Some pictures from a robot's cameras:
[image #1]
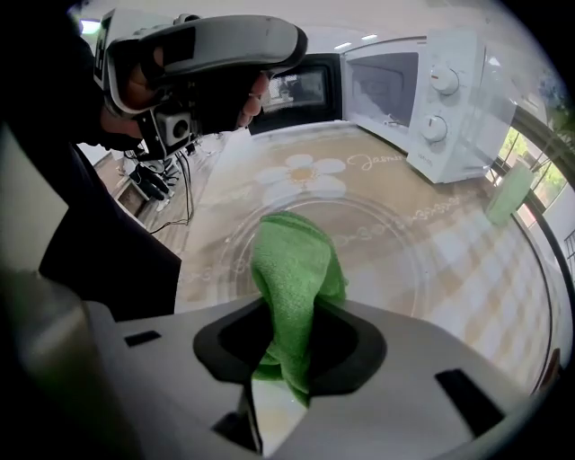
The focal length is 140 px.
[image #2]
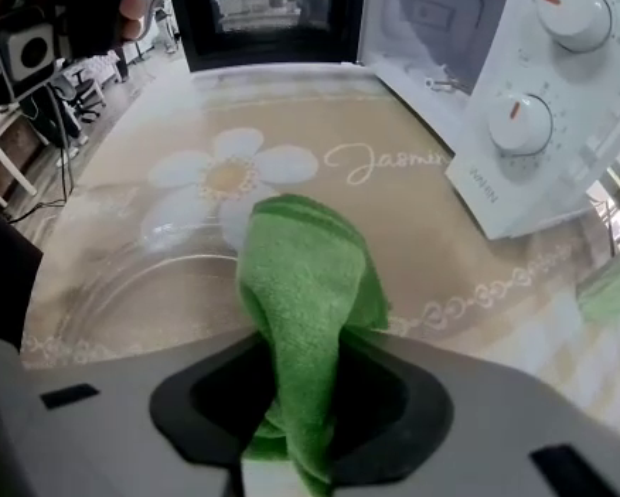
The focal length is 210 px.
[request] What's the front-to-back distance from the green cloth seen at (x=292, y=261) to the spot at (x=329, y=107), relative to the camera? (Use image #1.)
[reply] My estimate is 29.2 centimeters.
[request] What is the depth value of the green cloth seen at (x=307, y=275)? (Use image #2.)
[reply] Close to 9.5 centimeters.
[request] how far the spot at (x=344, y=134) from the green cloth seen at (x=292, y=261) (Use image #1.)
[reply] Close to 44.6 centimeters.
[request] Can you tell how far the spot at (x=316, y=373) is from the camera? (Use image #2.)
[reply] Roughly 8.8 centimeters from the viewpoint.
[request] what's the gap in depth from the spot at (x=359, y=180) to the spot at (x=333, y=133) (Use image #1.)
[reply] That's about 15.3 centimeters.
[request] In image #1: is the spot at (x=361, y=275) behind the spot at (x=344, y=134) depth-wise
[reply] no
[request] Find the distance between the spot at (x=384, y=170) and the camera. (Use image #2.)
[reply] The camera is 20.4 centimeters from the spot at (x=384, y=170).
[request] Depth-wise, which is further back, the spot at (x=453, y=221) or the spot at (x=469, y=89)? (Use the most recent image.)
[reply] It would be the spot at (x=469, y=89).
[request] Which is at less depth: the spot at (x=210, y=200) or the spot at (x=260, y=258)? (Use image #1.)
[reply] The spot at (x=260, y=258), it seems.
